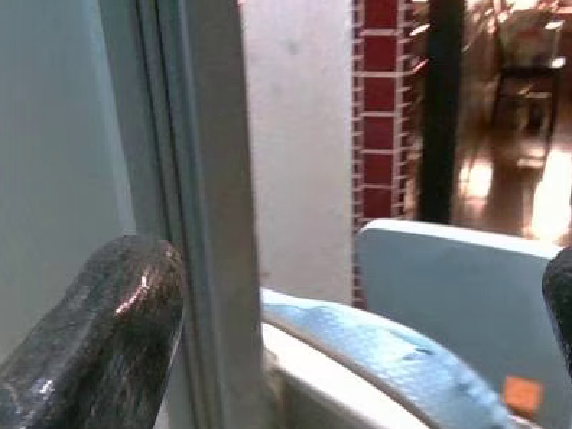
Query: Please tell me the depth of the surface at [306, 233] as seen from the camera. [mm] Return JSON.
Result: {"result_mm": 923}
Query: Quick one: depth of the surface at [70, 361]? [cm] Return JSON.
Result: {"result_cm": 6.6}
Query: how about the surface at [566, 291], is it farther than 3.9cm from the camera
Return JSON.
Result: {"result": true}
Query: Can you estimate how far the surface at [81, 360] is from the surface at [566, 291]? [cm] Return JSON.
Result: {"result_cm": 7.4}
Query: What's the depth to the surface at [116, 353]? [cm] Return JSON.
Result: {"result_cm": 7.2}
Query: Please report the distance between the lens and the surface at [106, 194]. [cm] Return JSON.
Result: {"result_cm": 21.1}
